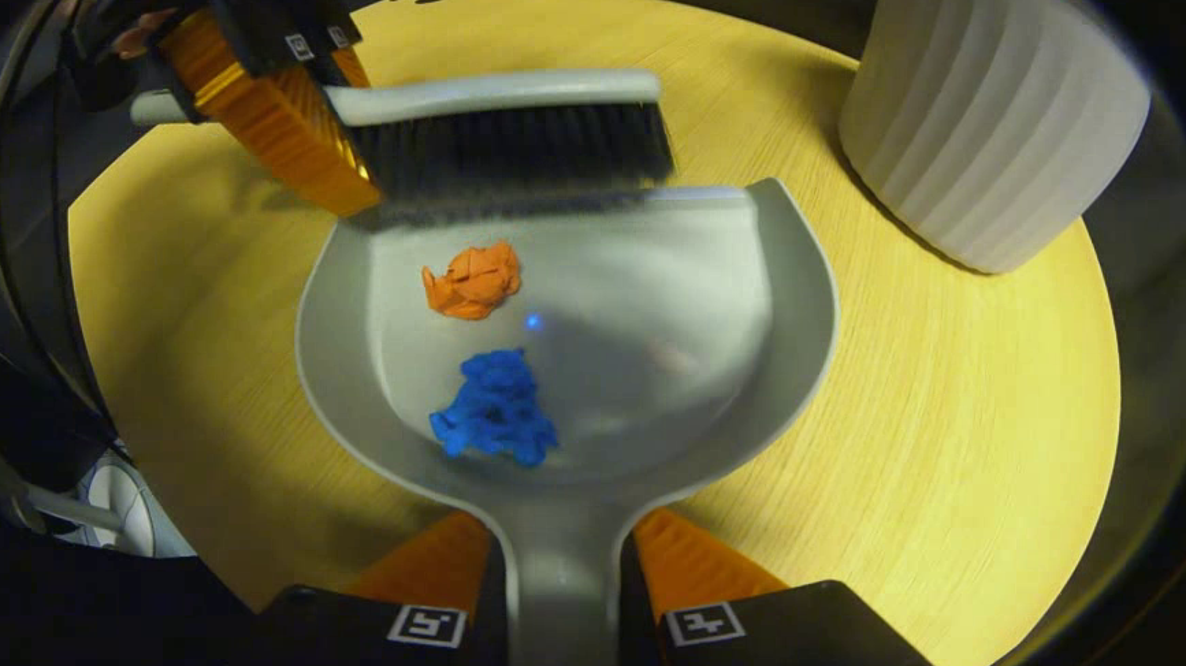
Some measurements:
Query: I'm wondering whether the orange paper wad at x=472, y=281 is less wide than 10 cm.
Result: Yep.
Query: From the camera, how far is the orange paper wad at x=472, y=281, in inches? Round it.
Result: 7 in.
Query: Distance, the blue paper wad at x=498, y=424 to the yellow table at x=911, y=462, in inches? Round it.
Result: 7 in.
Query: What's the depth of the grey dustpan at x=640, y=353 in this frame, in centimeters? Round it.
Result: 16 cm.
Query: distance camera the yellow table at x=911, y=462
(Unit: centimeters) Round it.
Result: 12 cm.
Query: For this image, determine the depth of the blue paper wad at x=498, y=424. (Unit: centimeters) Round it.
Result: 14 cm.
